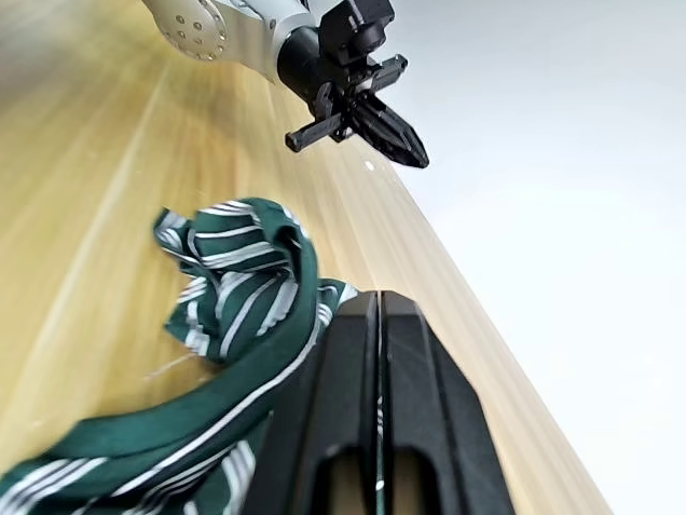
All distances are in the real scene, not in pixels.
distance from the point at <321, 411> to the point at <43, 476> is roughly 10.9 centimetres
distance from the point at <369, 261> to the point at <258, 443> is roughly 29.9 centimetres
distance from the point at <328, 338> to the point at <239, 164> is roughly 31.5 centimetres
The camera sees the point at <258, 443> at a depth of 14.5 centimetres.
